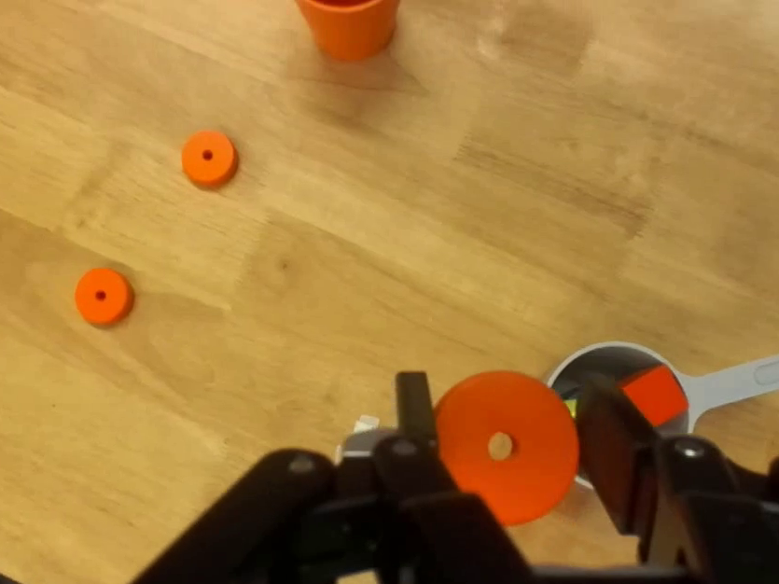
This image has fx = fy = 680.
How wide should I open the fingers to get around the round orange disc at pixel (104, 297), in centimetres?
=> 3.9
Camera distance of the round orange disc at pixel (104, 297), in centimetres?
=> 45.6
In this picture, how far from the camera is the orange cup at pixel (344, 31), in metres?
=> 0.409
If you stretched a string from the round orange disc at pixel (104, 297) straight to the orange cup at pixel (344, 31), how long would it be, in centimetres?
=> 23.0
